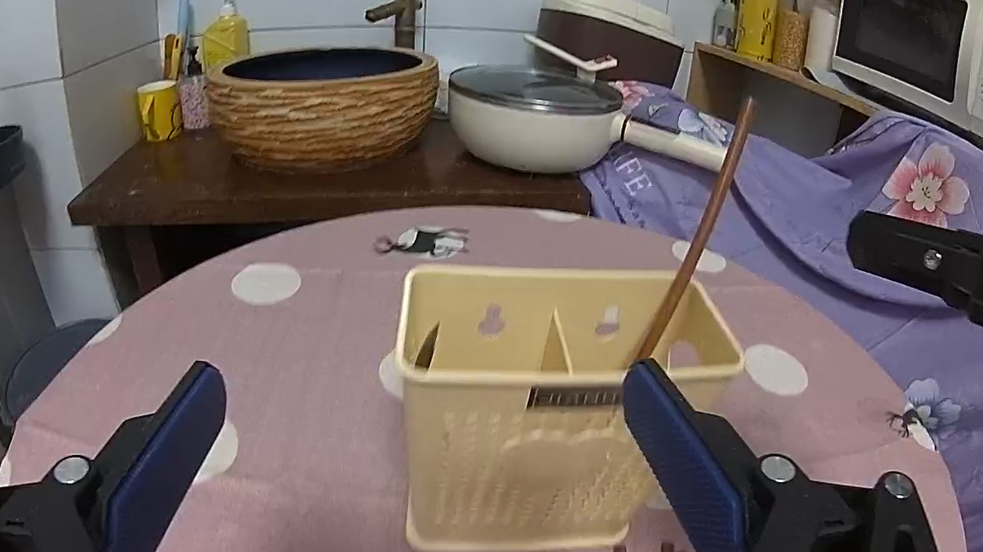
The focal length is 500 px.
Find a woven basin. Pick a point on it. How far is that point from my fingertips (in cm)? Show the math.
Where the fingertips would meet: pixel (421, 350), depth ~ 13.1 cm
Woven basin: pixel (325, 111), depth ~ 65.0 cm
Forward = object depth - fingertip depth = 65.0 - 13.1 = 51.9 cm
Right of the fingertips ~ -12.8 cm
Down from the fingertips ~ -18.0 cm
Distance = sqrt(forward**2 + right**2 + down**2) = sqrt(51.9**2 + (-12.8)**2 + (-18.0)**2) = 56.4 cm
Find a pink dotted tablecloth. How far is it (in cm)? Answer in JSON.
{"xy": [301, 347], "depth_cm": 39.9}
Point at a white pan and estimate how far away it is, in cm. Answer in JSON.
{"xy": [537, 127], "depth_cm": 67.9}
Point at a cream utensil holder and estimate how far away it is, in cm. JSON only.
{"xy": [529, 428], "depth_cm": 18.2}
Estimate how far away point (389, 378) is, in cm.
37.2
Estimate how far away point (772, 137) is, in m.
1.04
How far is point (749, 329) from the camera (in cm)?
41.5
